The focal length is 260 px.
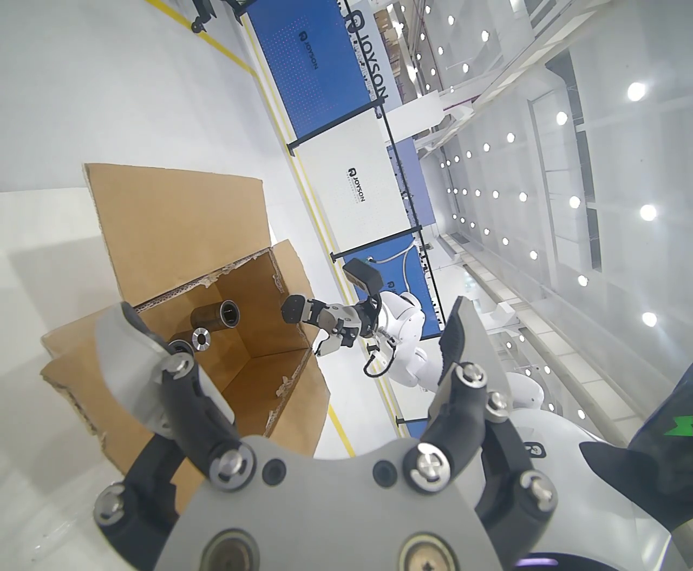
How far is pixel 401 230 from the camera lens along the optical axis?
294.4 centimetres

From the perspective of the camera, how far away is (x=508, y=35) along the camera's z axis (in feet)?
13.730

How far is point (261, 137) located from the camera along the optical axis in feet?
7.925

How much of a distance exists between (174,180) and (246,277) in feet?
0.883

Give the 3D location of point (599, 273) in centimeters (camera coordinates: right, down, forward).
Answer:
(497.4, -31.9, 450.4)

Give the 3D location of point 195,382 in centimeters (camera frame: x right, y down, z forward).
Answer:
(-4.3, 2.9, 8.0)

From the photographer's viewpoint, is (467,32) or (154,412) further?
(467,32)

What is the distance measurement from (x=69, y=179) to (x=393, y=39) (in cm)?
603.3

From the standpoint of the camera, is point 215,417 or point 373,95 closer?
point 215,417

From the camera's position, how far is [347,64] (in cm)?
254.0

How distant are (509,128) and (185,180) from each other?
24.564 feet

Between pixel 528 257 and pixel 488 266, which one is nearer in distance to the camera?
pixel 528 257

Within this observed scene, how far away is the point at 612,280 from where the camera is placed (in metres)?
4.266

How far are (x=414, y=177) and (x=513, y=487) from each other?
21.044ft

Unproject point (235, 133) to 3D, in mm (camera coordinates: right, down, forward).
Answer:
(-750, -1242, 2003)

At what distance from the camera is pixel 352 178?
288.8cm

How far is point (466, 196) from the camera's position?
7.346 metres

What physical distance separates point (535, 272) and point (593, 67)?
411.3cm

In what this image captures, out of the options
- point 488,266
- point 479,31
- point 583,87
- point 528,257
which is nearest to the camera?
point 583,87

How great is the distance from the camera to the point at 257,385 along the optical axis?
469mm

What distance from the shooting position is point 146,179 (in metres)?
0.230

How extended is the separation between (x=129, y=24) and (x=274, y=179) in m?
1.391

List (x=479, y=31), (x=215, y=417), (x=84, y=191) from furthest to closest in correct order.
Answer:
(x=479, y=31)
(x=84, y=191)
(x=215, y=417)
